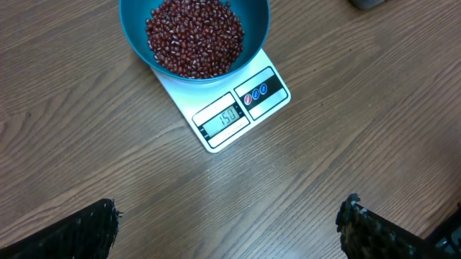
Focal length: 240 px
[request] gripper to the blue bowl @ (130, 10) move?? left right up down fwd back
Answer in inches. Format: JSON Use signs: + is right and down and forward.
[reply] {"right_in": -4.5, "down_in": -3.1, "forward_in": 8.9}
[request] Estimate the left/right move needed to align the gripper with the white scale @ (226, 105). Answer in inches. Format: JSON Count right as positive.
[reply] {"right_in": -0.3}
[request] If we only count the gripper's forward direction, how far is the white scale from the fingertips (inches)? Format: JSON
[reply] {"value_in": 9.7}
